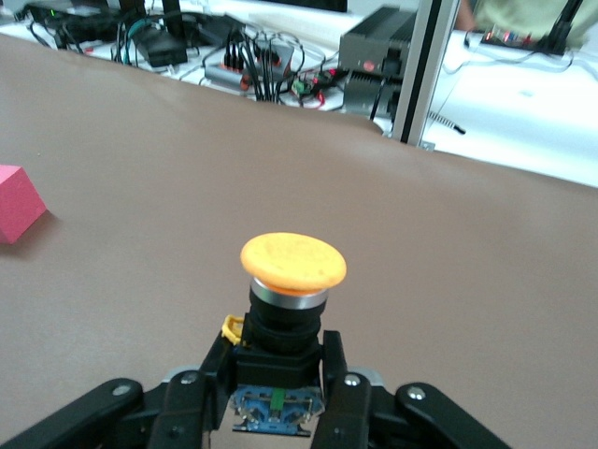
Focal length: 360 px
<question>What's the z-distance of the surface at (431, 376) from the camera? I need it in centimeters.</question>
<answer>28.3</answer>
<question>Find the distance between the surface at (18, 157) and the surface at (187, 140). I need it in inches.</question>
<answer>9.0</answer>
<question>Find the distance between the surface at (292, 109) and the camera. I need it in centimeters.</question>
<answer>61.5</answer>
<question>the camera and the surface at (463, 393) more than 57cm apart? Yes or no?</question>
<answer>No</answer>
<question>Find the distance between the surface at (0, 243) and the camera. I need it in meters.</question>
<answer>0.377</answer>
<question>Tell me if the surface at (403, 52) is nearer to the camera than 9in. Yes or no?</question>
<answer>No</answer>
